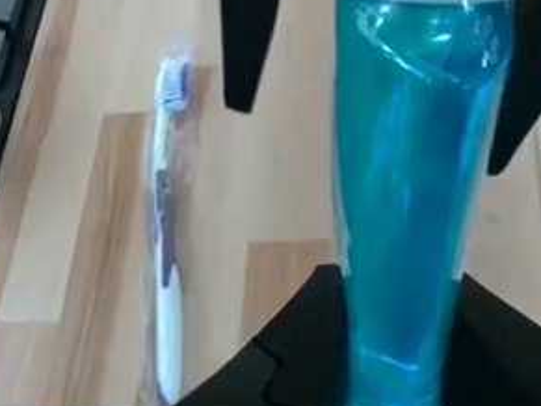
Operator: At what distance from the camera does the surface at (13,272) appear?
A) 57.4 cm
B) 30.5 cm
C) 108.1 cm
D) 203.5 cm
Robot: B) 30.5 cm
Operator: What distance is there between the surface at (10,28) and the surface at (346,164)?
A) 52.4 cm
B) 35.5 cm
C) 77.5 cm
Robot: B) 35.5 cm
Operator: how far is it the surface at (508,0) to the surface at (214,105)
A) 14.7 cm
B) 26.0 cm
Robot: B) 26.0 cm
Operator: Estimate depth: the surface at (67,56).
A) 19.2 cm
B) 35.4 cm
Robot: B) 35.4 cm
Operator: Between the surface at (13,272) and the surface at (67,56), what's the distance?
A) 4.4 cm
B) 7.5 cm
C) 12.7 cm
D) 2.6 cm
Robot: C) 12.7 cm
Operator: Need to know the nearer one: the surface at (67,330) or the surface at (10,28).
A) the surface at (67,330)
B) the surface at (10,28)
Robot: A) the surface at (67,330)
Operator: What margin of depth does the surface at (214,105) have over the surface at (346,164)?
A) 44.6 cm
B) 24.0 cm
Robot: B) 24.0 cm
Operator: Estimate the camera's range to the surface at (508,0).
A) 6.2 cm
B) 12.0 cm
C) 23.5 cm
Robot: A) 6.2 cm
